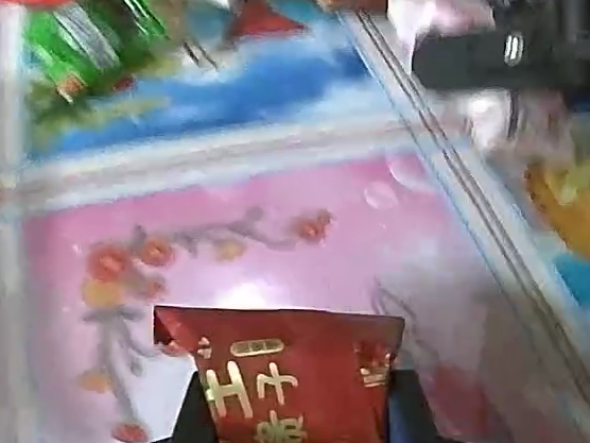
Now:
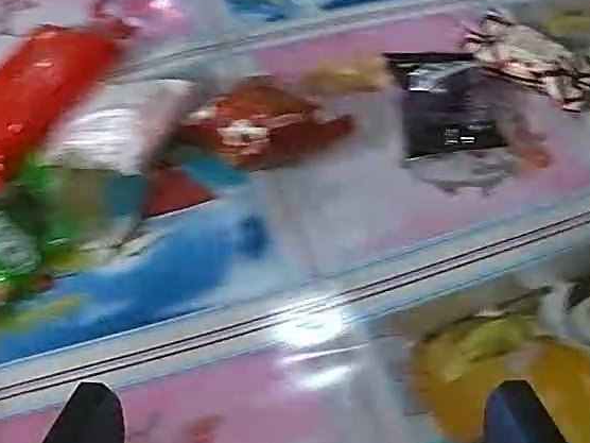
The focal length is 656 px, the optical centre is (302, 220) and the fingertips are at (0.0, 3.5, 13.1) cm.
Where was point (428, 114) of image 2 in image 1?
out of view
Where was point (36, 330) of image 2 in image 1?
[108, 127]
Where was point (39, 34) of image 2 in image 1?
out of view
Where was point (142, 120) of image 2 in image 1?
out of view
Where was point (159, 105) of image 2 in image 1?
out of view
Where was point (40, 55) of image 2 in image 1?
out of view
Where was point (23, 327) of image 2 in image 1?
[93, 124]
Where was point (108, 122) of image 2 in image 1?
out of view
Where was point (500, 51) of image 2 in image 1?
out of view
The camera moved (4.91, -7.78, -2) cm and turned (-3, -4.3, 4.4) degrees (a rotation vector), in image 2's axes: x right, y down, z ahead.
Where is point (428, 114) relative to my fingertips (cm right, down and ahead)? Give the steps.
Match in image 1: out of view, so can't triangulate
Estimated depth ≈ 27.0 cm
Right of the camera ≈ 5.3 cm
Down from the camera ≈ -4.5 cm
From the fingertips = (right, down, depth) − fingertips = (5.3, -4.5, 27.0) − (0.0, 3.5, 13.1) = (5.3, -8.0, 13.9) cm
Would the fingertips close on that exact spot? no
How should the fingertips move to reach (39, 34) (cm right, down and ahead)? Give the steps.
Match in image 1: out of view, so can't triangulate
Estimated depth ≈ 30.4 cm
Right of the camera ≈ -13.3 cm
Down from the camera ≈ -9.4 cm
From the fingertips = (right, down, depth) − fingertips = (-13.3, -9.4, 30.4) − (0.0, 3.5, 13.1) = (-13.3, -12.9, 17.3) cm
Would the fingertips close on that exact spot? no
